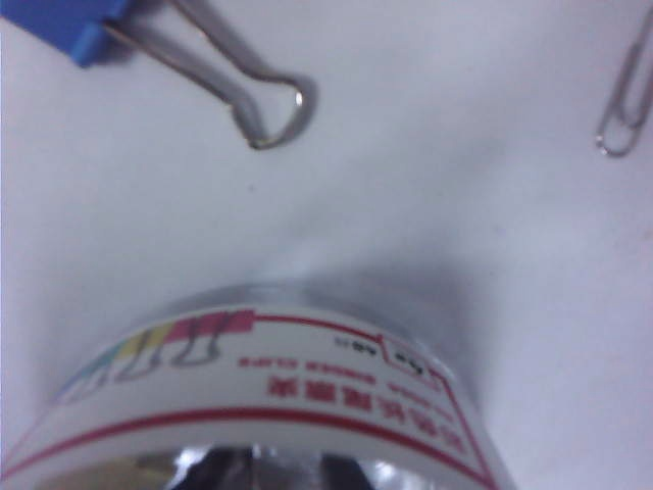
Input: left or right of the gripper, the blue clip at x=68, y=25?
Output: Left.
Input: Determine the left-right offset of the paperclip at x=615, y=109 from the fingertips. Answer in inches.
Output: 2.4 inches right.
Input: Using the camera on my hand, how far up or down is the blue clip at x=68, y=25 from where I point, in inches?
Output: 2.9 inches up.
